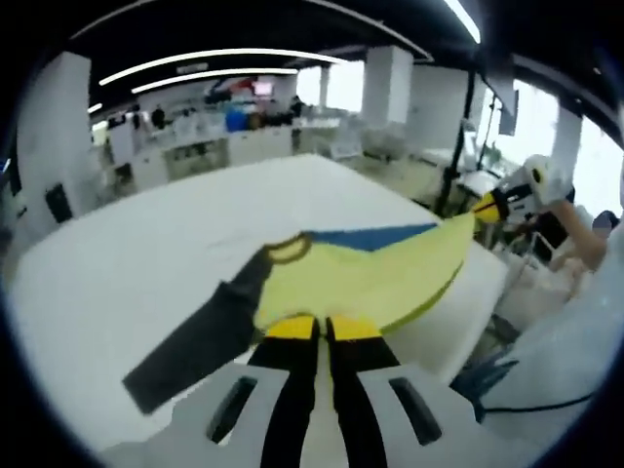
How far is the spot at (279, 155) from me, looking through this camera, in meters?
Depth: 2.439 meters.
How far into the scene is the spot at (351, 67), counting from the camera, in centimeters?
Its depth is about 432.0 centimeters.
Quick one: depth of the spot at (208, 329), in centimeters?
The camera is 29.8 centimeters from the spot at (208, 329).
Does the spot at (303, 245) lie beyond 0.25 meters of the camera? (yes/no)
Yes.
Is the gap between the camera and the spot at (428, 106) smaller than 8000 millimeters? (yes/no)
Yes.
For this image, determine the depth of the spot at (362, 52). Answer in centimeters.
Somewhere near 364.8 centimeters.
